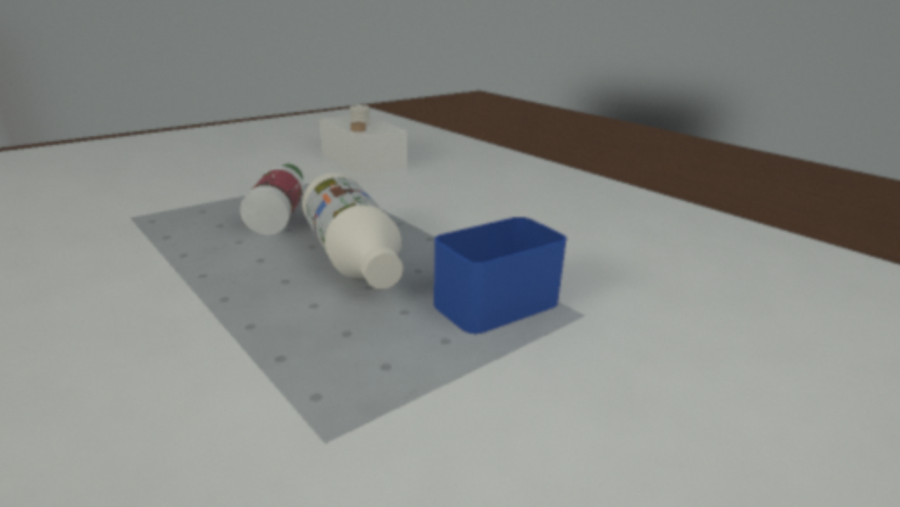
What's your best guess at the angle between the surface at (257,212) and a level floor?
90°
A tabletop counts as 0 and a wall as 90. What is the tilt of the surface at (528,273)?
90°
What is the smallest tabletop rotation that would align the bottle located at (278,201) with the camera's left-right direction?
88°
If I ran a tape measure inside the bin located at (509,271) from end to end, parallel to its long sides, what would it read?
3.5 inches
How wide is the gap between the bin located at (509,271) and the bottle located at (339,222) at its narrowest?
1.0 inches
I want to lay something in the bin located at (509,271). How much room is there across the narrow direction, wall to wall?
2.2 inches
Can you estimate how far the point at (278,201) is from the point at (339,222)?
5.0 inches
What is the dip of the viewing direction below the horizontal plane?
25°
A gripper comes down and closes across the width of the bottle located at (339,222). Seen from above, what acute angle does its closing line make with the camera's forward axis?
66°
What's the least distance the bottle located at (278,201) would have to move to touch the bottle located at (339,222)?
0.6 inches
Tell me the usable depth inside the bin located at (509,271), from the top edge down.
2.2 inches
